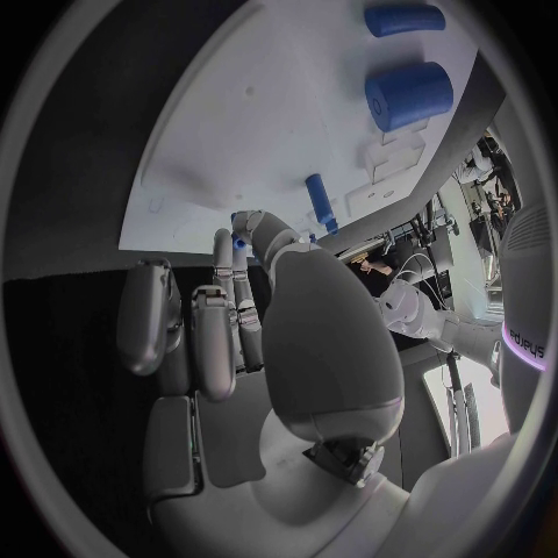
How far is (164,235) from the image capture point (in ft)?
0.48

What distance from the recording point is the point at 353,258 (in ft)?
5.56

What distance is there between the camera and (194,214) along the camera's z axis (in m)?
0.14

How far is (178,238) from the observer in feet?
0.55

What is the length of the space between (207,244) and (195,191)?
0.11 metres

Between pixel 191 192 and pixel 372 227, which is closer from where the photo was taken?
pixel 191 192

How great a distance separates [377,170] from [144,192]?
0.712 feet

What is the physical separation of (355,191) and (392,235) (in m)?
1.40

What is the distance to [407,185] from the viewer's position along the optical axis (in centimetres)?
22.1

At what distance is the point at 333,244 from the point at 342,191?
346 millimetres

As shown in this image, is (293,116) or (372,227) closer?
(293,116)

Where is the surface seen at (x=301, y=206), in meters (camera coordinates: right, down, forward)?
(0.036, -0.081, 0.208)

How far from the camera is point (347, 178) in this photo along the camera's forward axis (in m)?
0.17

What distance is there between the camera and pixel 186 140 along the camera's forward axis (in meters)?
0.07

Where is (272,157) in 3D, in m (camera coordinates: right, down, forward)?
(-0.003, -0.080, 0.113)

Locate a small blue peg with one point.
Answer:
(241,245)

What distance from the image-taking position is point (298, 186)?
162mm

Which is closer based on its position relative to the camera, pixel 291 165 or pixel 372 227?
pixel 291 165
